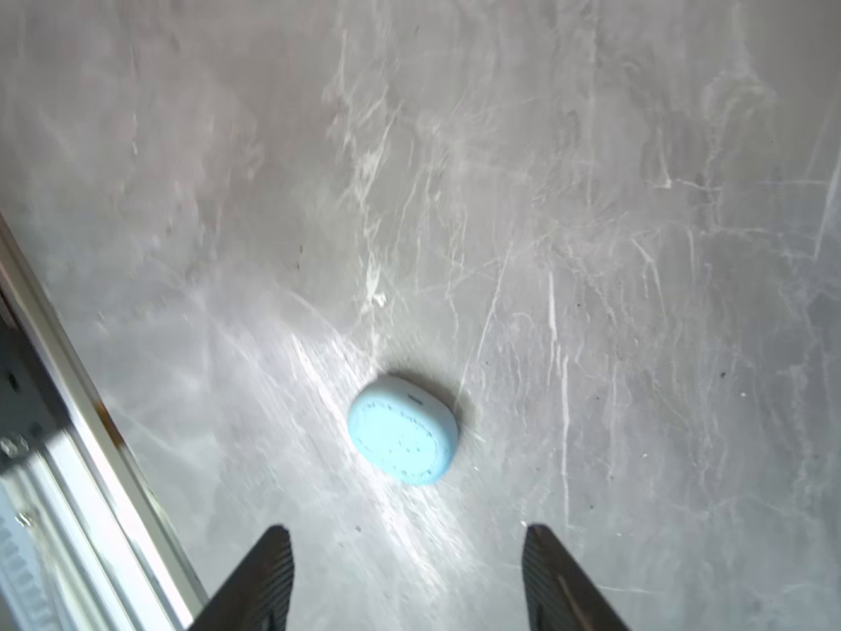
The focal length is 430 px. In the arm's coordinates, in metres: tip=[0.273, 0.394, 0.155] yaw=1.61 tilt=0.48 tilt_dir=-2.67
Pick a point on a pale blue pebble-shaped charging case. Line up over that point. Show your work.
Pale blue pebble-shaped charging case: pixel (402, 424)
Going straight down, the gripper lands at: (458, 393)
Error right in the image ≈ -0.025 m
Error up in the image ≈ -0.010 m
Image right, in the arm's axes = (cos(yaw), sin(yaw)) = (cos(1.61), sin(1.61)) = (-0.039, 0.999)
Image up, in the arm's axes = (-sin(yaw), cos(yaw)) = (-0.999, -0.039)
Move = error right × image right + error up × image up = -0.025 × (-0.039, 0.999) + (-0.010) × (-0.999, -0.039) = (0.011, -0.025) m
Target = tip + move = (0.273, 0.394) + (0.011, -0.025) = (0.284, 0.369) m
Length of the move = √(0.011² + (-0.025)²) = 0.027 m
Lined up before moving (within 0.02 m)? 0.027 ≥ 0.02, so no
